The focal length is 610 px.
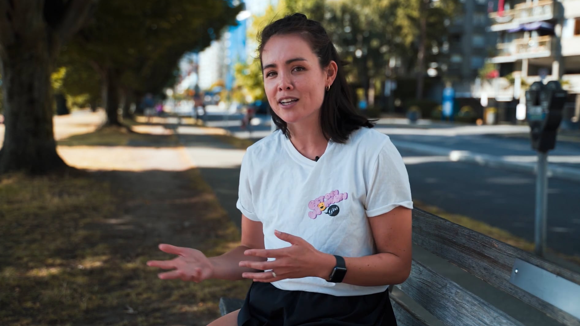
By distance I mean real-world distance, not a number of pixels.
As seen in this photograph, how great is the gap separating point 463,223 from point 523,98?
37.9 m

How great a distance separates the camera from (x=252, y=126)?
36249 millimetres

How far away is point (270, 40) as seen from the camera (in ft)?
7.67

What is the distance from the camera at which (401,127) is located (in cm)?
3539

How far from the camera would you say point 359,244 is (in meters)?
2.20

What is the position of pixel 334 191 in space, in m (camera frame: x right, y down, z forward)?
(0.16, 0.10, 2.19)

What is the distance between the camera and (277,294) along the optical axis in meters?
2.28

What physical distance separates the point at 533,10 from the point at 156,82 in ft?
110

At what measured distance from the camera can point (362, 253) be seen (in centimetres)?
221

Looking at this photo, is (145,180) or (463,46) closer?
(145,180)

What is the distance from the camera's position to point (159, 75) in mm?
54803

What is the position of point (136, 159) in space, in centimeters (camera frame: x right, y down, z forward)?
(-407, -10, 1612)

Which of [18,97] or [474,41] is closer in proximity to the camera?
[18,97]

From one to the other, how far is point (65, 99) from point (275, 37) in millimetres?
75028

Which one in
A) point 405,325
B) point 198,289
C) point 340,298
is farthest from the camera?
point 198,289

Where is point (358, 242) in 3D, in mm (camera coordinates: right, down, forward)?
(249, 290, 2197)

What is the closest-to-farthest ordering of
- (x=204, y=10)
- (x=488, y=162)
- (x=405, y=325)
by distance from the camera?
(x=405, y=325) < (x=488, y=162) < (x=204, y=10)

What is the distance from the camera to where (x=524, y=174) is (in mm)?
12867

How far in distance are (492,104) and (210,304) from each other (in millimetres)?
50684

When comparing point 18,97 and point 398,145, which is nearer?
point 18,97

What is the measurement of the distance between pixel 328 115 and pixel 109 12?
14.7 metres

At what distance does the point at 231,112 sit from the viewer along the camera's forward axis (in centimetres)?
7693

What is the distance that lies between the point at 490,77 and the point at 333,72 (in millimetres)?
52496
